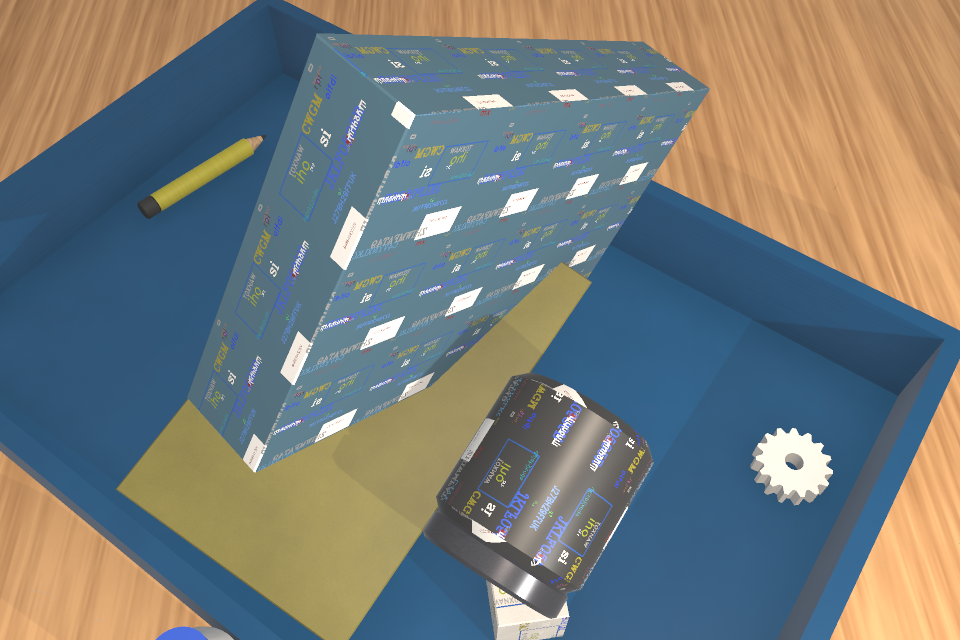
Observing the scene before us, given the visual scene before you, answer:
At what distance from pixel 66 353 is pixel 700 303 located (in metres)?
0.460

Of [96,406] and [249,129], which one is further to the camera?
[249,129]

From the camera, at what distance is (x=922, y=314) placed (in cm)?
55.3

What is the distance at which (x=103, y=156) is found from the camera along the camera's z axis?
2.164 feet

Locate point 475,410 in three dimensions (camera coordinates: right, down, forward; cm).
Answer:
(-0.3, 5.2, 49.6)

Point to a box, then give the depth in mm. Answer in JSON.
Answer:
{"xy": [423, 217], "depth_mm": 349}

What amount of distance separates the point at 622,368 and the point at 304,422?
28.1 cm

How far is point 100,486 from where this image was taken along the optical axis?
1.830 ft

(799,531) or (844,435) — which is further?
(844,435)

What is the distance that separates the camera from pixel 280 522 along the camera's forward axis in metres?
0.472

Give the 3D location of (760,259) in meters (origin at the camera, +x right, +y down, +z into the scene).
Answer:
(0.191, -0.041, 0.590)

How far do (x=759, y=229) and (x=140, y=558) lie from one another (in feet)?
1.658

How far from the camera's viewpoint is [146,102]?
669 millimetres

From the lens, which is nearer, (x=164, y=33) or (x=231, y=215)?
(x=231, y=215)

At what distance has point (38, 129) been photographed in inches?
29.39

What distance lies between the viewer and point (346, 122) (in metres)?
0.311

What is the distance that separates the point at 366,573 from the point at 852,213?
1.593ft

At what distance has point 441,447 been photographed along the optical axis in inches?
19.27

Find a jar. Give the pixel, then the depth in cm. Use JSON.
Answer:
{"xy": [539, 491], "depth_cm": 41.3}
